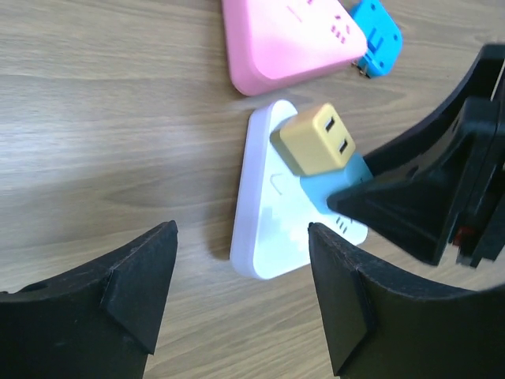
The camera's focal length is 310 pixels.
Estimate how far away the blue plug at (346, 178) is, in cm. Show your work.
True span ≈ 4.7 cm
Edge pixels: (310, 199), (367, 167)
Span in pixels = √((367 - 310)² + (199 - 167)²) = 65 px
Distance from the camera = focal length · true span / span in pixels = 310 · 4.7 / 65 = 22.4 cm
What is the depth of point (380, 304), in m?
0.065
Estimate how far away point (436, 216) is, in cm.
17.2
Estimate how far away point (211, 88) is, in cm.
23.9
